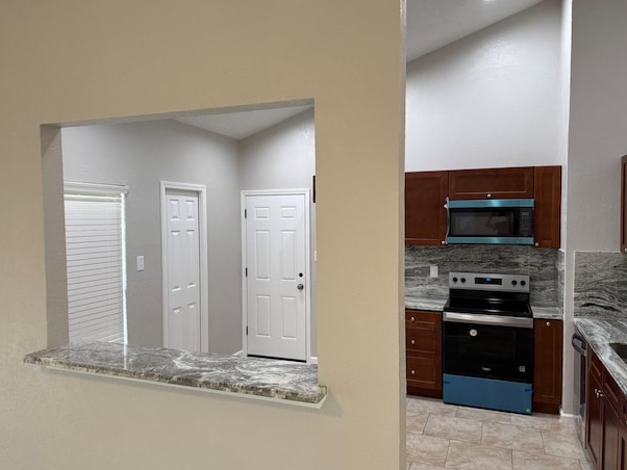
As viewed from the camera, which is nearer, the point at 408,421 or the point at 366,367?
the point at 366,367

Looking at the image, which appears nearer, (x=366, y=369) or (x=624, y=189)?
(x=366, y=369)

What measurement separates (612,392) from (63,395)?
9.14ft

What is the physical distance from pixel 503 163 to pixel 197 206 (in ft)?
10.2

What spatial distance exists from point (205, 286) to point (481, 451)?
3.05 m

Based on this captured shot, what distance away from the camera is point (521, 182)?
403 centimetres

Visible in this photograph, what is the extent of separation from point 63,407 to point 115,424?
1.01ft

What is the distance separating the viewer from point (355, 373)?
1608 millimetres

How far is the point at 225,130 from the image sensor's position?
5.00 m

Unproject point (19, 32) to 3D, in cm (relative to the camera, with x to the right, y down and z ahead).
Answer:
(-138, -95, 215)

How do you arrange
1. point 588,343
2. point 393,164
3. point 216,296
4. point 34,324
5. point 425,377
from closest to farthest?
point 393,164
point 34,324
point 588,343
point 425,377
point 216,296

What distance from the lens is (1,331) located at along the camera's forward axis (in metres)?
2.25

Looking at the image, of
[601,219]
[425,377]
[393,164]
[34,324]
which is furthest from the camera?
[425,377]

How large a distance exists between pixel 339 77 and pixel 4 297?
1946mm

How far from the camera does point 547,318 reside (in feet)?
12.3

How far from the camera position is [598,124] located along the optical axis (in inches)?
138

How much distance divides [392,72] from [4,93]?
6.14ft

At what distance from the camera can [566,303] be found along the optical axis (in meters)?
3.68

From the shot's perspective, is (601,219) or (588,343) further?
(601,219)

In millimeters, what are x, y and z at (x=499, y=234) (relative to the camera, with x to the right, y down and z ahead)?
(1681, -5, 4059)

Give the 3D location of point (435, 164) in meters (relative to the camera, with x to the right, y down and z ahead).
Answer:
(1.25, -0.72, 4.58)

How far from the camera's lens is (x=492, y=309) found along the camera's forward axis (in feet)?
13.3

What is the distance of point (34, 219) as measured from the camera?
2.16 m
